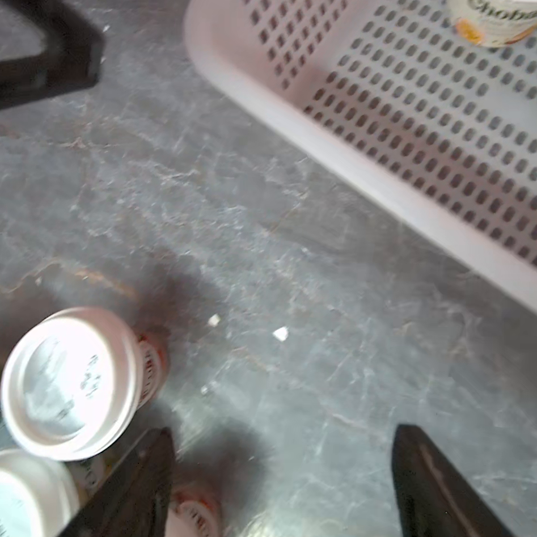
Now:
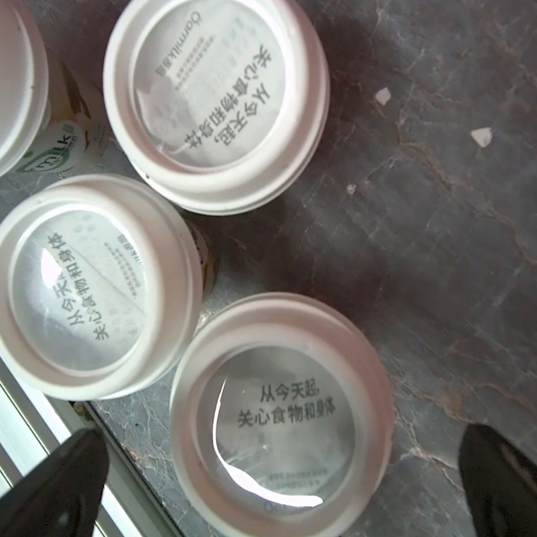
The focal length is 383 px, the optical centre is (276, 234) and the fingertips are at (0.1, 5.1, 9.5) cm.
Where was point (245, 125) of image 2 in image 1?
[92, 398]
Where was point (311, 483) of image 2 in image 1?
out of view
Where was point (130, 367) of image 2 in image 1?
out of view
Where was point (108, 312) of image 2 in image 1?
out of view
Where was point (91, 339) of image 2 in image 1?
out of view
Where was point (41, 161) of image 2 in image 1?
out of view
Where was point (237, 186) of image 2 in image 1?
[89, 440]
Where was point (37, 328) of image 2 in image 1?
out of view
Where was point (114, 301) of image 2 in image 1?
out of view
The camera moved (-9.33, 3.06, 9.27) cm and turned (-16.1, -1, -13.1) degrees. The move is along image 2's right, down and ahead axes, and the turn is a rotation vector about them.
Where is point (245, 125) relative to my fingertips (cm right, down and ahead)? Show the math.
Same point in image 1: (92, 398)
Lens distortion: small
Corrected for the turn = (92, 398) rotated by (16.1, 1, 13.1) degrees = (92, 241)
Disparity in x = 92 - 245 = -153 px
Pixels from centre = 92 - 276 = -184 px
Depth = (focal length * move right - pixels from centre * move ahead) / disparity = (383 * (-9.33) - (-184) * 9.27) / (-153) = (-3573.39 - (-1705.68)) / (-153) = -1867.71 / (-153) = 12.2 cm
Right of the camera ≈ -1.0 cm
Down from the camera ≈ -3.2 cm
From the fingertips = (right, down, depth) - fingertips = (-1.0, -3.2, 12.2) - (0.1, 5.1, 9.5) = (-1.1, -8.3, 2.7) cm
Between the fingers? no
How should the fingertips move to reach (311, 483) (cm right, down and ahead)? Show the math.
Same point in image 1: out of view, so can't triangulate
Depth by eye ≈ 11.5 cm
Right of the camera ≈ 1.0 cm
Down from the camera ≈ 7.0 cm
From the fingertips = (right, down, depth) - fingertips = (1.0, 7.0, 11.5) - (0.1, 5.1, 9.5) = (0.9, 1.9, 2.0) cm
Between the fingers? no
